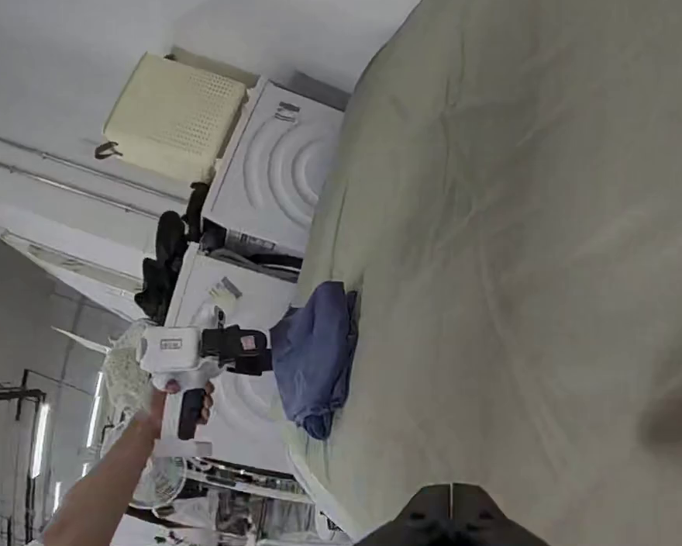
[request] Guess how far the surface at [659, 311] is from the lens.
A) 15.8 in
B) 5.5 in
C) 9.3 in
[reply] B
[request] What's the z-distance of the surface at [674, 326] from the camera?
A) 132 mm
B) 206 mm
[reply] A
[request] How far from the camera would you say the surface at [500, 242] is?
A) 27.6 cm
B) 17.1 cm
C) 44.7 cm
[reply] A
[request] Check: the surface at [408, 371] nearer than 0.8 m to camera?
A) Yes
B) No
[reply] A
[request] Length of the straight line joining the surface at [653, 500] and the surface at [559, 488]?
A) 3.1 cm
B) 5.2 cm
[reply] B
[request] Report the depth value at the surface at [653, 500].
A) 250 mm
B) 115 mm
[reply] B
